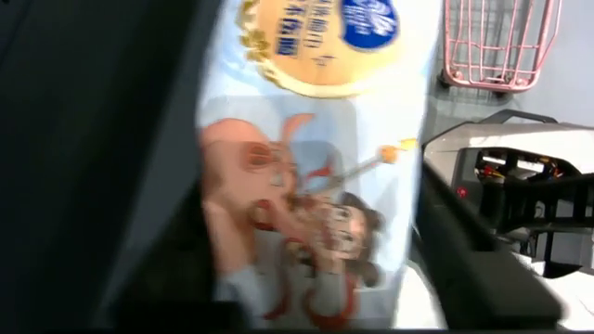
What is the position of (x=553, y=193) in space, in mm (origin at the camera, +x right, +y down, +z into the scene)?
(540, 46, 623)

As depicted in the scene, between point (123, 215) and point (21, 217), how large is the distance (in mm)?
77

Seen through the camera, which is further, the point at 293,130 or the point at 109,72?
the point at 109,72

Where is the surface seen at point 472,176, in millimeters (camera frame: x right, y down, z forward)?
(433, 13, 729)

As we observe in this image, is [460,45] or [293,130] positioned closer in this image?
[293,130]

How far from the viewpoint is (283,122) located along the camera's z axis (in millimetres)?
86

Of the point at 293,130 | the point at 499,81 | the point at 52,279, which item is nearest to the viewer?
the point at 293,130

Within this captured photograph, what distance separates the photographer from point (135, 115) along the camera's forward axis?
0.23m

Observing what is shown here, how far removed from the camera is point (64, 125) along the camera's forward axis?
23.2 centimetres

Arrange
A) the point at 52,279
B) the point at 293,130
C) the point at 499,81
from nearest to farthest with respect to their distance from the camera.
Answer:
1. the point at 293,130
2. the point at 52,279
3. the point at 499,81

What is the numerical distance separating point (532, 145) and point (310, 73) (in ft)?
2.90

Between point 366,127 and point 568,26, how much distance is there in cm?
136.4

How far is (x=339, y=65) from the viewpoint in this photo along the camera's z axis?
0.284ft

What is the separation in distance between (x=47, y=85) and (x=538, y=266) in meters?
0.98

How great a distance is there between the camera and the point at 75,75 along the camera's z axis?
0.24 meters

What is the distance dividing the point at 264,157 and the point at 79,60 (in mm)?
244

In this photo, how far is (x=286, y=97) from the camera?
87 mm

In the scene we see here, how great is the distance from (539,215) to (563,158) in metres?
0.22

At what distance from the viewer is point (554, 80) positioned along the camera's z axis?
0.96 metres

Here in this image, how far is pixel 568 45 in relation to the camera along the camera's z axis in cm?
98.5

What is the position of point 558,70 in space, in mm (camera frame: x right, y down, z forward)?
(856, -329, 969)

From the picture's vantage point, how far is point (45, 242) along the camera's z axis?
21.2 centimetres

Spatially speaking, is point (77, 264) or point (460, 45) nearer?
point (77, 264)
